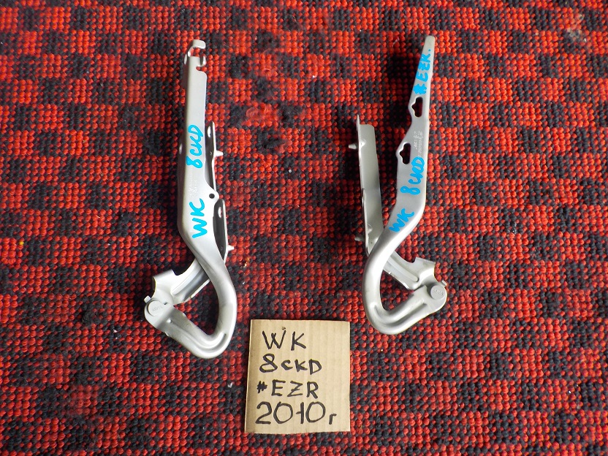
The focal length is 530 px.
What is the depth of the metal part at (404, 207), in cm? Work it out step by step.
Endpoints: (425, 38), (439, 311)
Physical size ≈ 30.1 cm
Size in the image = √((439 − 425)² + (311 − 38)²) = 273 px
Distance from the camera = focal length × physical size ÷ size in the image = 530 × 30.1 ÷ 273 = 58.4 cm
